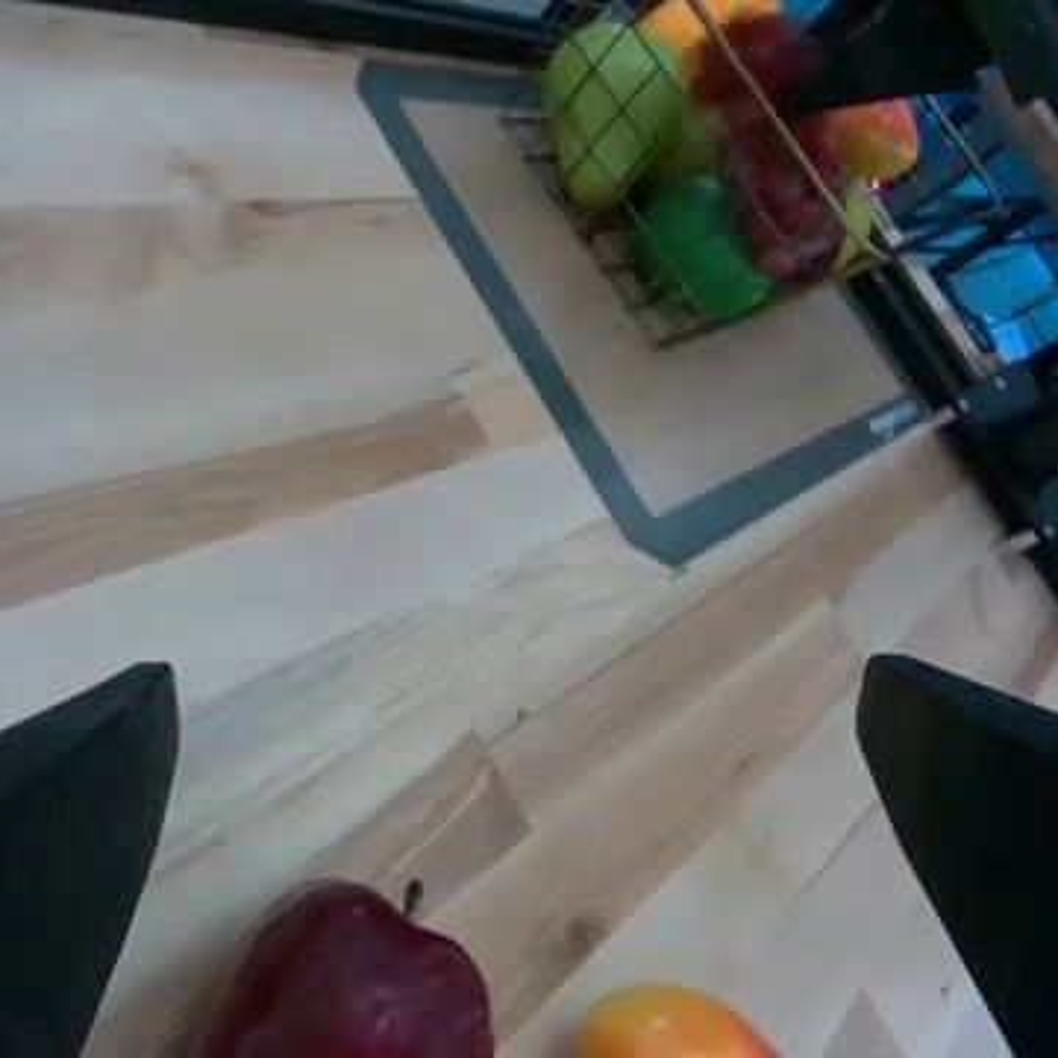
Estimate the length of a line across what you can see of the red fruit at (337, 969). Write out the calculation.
Actual size ~ 5.4 cm
Edges: (239, 969), (474, 969)
Size in the image = 474 - 239 = 235 px
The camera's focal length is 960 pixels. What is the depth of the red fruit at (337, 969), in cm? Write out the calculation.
Distance = focal length * actual size / size in the image = 960 * 5.4 / 235 = 22.1 cm
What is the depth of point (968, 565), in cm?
64.1
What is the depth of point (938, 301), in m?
0.819
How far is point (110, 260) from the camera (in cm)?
33.1
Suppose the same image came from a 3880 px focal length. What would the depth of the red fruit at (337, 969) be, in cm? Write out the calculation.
Distance = focal length * actual size / size in the image = 3880 * 5.4 / 235 = 89.2 cm
